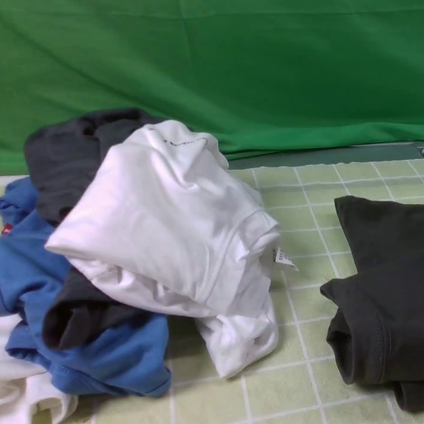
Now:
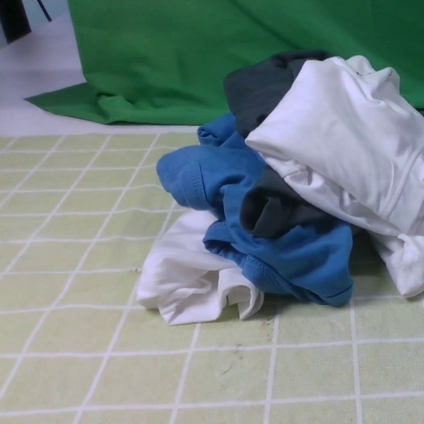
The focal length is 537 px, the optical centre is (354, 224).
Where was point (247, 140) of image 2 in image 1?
[48, 245]
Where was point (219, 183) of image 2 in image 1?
[18, 292]
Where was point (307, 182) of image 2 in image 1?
[116, 280]
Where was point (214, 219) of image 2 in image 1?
[17, 320]
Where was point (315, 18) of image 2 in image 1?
[127, 60]
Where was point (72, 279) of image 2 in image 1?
out of view
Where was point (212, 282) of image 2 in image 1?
[19, 388]
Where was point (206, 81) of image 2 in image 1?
[6, 124]
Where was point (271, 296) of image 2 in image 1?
[85, 396]
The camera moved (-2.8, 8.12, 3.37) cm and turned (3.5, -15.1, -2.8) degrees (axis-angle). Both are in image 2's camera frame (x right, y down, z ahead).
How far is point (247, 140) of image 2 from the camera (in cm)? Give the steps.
In image 1: (48, 245)
Lens distortion: too large to triangulate
Depth by eye ≈ 34.0 cm
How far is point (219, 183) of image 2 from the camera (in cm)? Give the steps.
In image 1: (18, 292)
Lens distortion: too large to triangulate
Depth by eye ≈ 34.2 cm
